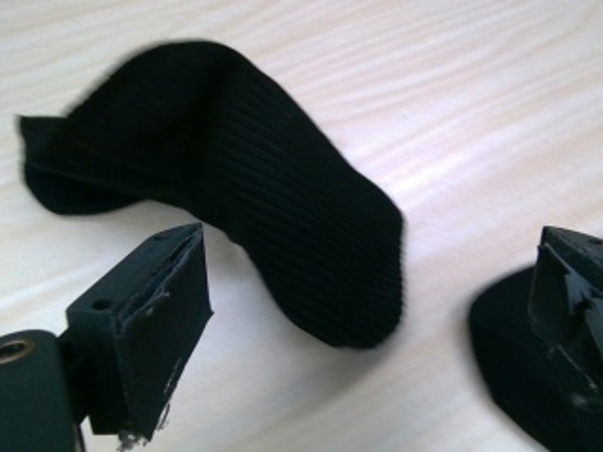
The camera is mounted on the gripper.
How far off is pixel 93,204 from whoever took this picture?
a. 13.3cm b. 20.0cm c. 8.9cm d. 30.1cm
b
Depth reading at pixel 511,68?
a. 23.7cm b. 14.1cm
a
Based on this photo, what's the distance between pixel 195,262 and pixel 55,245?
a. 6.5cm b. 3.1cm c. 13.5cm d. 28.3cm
c
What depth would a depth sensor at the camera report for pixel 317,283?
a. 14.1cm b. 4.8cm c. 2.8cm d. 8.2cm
a
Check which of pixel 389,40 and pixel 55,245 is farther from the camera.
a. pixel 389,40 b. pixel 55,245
a
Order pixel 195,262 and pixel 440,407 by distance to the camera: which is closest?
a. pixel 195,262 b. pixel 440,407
a
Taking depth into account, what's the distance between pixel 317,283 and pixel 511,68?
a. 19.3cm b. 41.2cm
a
